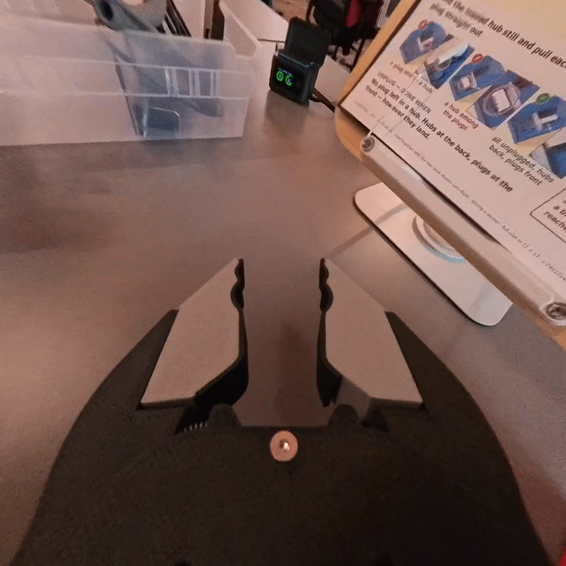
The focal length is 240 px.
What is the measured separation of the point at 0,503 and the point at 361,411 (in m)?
0.194

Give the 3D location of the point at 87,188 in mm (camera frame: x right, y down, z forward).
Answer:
(-194, -94, 236)

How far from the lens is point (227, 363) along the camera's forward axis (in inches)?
2.80

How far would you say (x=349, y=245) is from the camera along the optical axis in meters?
0.278

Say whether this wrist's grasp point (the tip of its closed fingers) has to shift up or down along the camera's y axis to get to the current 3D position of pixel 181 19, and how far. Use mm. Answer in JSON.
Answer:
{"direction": "up", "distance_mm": 352}

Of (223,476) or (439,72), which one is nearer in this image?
(223,476)

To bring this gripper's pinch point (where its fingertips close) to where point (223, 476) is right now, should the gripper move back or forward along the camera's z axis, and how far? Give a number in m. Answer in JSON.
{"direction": "back", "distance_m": 0.107}

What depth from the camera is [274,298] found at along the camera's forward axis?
0.722 ft

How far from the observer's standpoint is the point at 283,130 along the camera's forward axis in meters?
0.377

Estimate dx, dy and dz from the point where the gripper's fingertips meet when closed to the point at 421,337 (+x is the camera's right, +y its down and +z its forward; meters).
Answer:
(0.137, 0.068, 0.081)

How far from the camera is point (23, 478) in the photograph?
0.423 feet

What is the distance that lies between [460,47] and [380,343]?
0.845 ft

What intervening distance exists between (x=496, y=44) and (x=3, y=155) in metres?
0.439

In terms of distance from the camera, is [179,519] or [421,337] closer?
[179,519]

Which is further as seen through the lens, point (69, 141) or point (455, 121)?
point (69, 141)

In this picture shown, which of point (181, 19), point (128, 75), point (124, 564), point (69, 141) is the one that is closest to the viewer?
point (124, 564)

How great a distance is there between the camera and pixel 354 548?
0.038m

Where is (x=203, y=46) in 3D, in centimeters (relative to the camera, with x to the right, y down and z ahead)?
(-7.8, -23.2, 23.3)

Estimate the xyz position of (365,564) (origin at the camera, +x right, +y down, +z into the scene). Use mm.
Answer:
(13, 43, 36)

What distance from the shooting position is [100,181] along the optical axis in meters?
0.244

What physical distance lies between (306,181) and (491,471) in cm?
32.5

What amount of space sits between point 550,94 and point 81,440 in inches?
11.99

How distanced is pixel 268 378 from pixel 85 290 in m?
0.159

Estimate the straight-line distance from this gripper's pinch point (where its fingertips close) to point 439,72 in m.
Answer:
0.211

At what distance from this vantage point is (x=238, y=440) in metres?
0.051

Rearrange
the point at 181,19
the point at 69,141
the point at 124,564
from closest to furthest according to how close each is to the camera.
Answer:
the point at 124,564, the point at 69,141, the point at 181,19

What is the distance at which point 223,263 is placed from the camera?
0.227m
